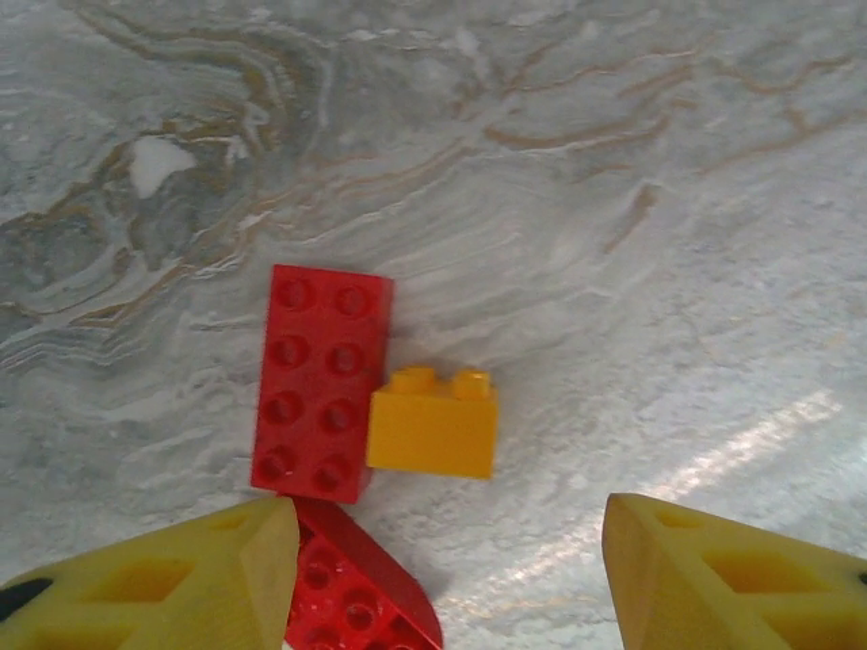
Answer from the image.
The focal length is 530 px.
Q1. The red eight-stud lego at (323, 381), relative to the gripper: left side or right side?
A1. Left!

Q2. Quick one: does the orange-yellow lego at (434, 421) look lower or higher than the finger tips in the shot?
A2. The orange-yellow lego at (434, 421) is higher in the shot.

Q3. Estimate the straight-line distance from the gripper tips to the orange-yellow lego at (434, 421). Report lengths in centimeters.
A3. About 4.1 cm from the orange-yellow lego at (434, 421).

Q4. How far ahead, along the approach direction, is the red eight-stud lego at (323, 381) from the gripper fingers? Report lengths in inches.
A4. The red eight-stud lego at (323, 381): 2.2 in.

